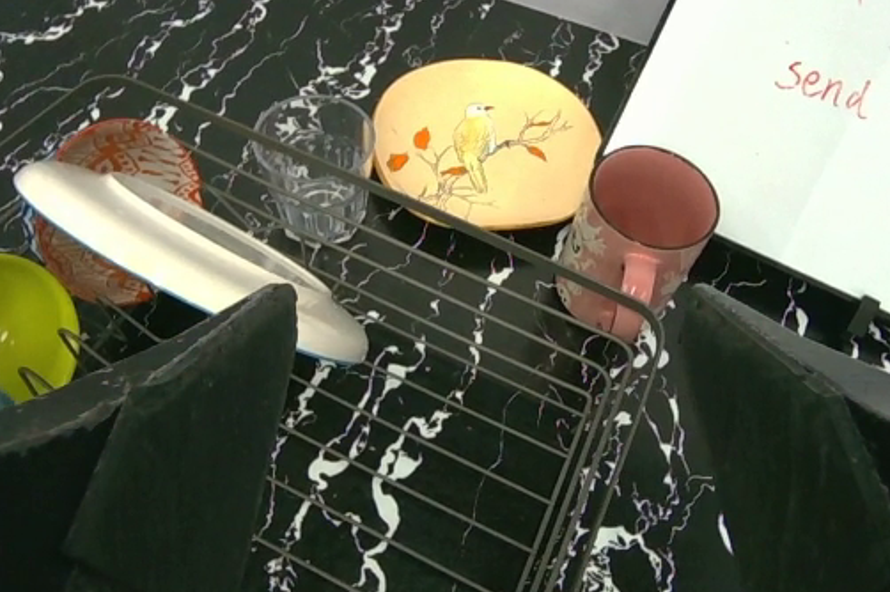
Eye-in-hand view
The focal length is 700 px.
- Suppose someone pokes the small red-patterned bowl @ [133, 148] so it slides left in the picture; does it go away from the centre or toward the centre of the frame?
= away from the centre
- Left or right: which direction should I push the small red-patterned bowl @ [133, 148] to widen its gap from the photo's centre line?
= left
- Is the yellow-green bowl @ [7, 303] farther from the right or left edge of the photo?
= right
